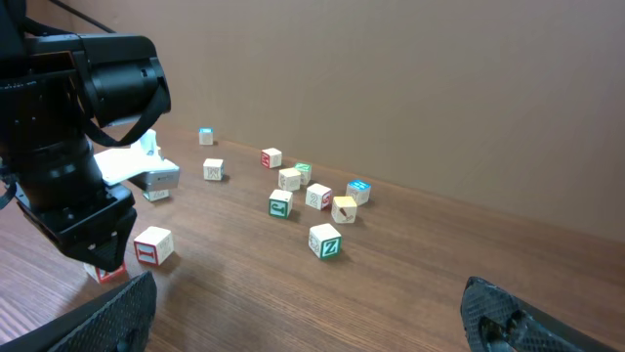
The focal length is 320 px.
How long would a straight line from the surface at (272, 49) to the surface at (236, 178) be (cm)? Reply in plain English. 27.6 centimetres or so.
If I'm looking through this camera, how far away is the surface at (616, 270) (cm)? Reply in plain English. I'd say 43.7 centimetres.
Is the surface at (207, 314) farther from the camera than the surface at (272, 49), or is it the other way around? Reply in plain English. It's the surface at (272, 49).
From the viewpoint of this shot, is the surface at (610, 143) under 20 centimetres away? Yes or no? no
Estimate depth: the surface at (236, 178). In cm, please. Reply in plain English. Looks like 58.4 centimetres.
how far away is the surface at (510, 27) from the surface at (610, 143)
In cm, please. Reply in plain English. Best guess: 22.9 centimetres.
